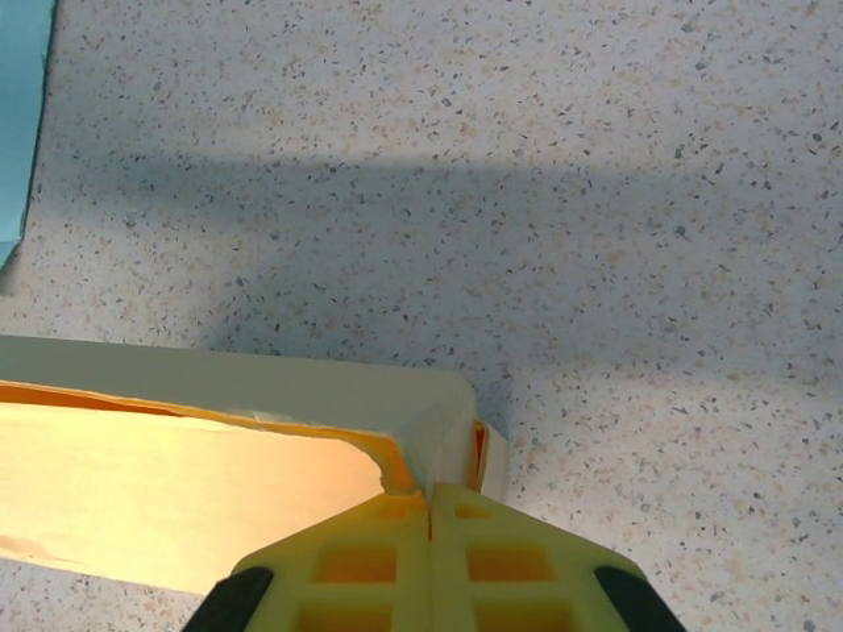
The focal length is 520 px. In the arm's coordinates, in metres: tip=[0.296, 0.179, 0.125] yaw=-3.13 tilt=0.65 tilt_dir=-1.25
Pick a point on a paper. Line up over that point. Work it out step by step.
Paper: pixel (19, 145)
Spot straight below the gripper: (490, 457)
Offset right in the image ≈ -0.254 m
Offset up in the image ≈ 0.160 m
Image right, in the arm's axes = (cos(yaw), sin(yaw)) = (cos(-3.13), sin(-3.13)) = (-1.000, -0.012)
Image up, in the arm's axes = (-sin(yaw), cos(yaw)) = (0.012, -1.000)
Move = offset right * image right + offset up * image up = -0.254 * (-1.000, -0.012) + 0.160 * (0.012, -1.000) = (0.256, -0.157) m
Goal = tip + move = (0.296, 0.179) + (0.256, -0.157) = (0.552, 0.022) m
Distance to move = sqrt(0.256^2 + (-0.157)^2) = 0.300 m
Lined up to begin with (within 0.02 m)? 0.300 >= 0.02, so no
